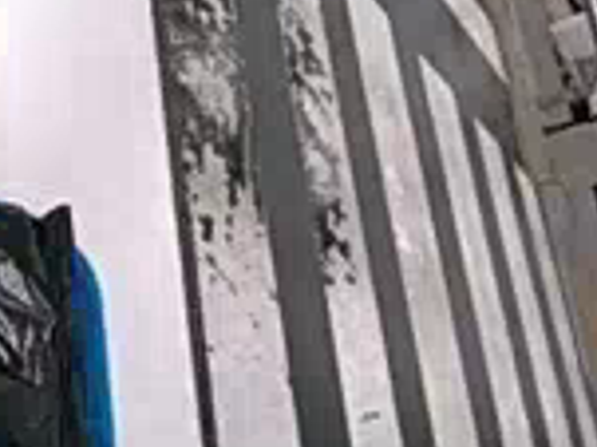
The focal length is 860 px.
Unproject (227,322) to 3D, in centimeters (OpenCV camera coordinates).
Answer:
(-18.0, 24.4, 210.0)

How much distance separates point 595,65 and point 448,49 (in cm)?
280.3

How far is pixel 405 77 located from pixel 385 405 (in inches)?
77.63

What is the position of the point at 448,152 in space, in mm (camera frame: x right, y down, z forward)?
(751, -360, 4659)

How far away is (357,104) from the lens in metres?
3.560

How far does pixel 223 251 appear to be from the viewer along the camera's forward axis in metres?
2.198

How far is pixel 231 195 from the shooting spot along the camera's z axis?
7.619 ft

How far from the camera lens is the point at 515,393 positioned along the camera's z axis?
439.1 centimetres

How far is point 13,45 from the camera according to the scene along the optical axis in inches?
17.53

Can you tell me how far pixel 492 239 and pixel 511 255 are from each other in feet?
1.368

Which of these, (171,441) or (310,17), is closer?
(171,441)

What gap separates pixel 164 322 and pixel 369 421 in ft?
7.534

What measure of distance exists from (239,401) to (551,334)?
3.939 meters

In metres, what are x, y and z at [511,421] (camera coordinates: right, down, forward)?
(0.981, 0.938, 4.188)

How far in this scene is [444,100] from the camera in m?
4.951

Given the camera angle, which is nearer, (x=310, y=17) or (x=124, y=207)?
(x=124, y=207)

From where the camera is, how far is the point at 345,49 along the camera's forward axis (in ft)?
11.928

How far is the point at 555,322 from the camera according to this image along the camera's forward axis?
579.4 centimetres

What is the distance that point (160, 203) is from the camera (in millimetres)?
529

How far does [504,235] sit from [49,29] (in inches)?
195.01
